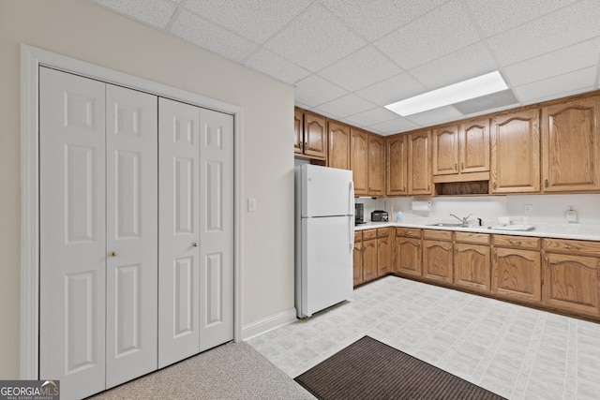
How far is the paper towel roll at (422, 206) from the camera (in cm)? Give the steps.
Edge pixels: (411, 205), (431, 206)
True span ≈ 34.7 cm
Span in pixels = √((431 − 411)² + (206 − 205)²) = 20 px
Focal length ≈ 260 px
Depth = focal length × true span ÷ span in pixels = 260 × 34.7 ÷ 20 = 451.1 cm
